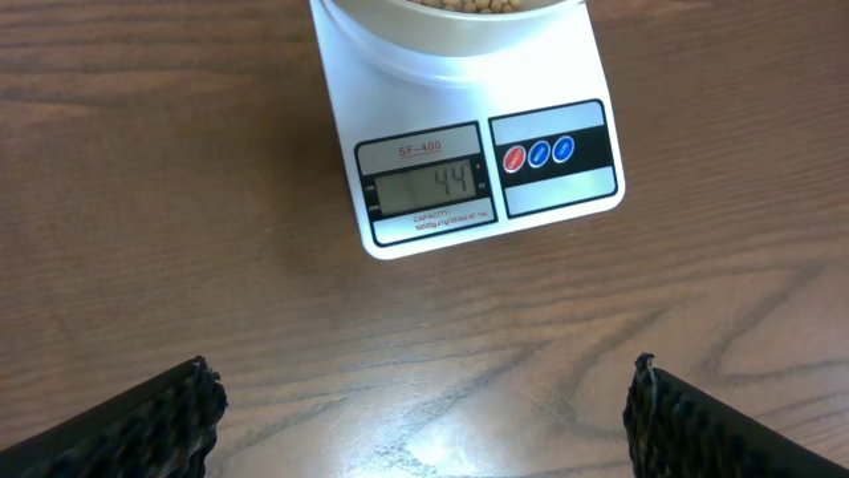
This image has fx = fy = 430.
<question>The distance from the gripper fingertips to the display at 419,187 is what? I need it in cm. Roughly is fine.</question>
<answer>14</answer>
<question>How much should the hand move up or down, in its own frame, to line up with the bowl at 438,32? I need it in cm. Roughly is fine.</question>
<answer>7 up</answer>
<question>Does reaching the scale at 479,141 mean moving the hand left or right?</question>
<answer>right</answer>
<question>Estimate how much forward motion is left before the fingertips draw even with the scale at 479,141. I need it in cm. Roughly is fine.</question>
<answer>16</answer>
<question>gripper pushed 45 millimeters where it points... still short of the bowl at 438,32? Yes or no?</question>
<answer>yes</answer>
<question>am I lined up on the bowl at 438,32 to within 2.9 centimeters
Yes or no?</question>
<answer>no</answer>
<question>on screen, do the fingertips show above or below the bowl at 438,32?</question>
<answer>below</answer>
